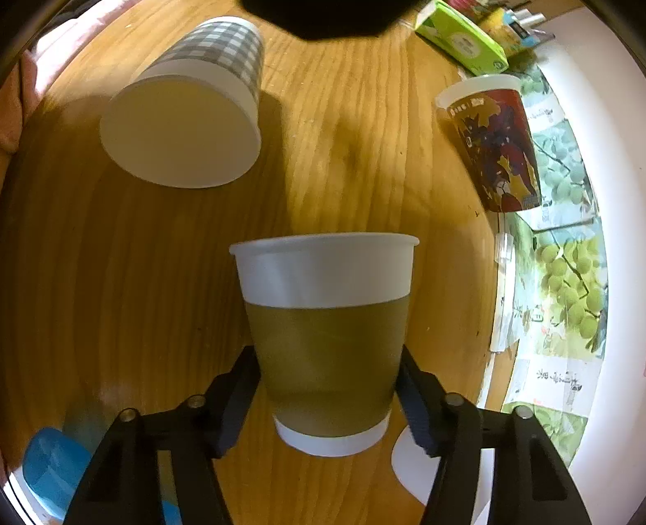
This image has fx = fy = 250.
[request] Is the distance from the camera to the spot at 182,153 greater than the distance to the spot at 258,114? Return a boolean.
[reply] False
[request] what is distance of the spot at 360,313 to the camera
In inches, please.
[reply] ~2.8 inches.
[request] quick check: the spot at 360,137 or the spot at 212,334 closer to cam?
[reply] The spot at 212,334.
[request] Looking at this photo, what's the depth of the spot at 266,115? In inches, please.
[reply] ~5.4 inches.
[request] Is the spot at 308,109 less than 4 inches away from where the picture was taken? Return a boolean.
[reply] False
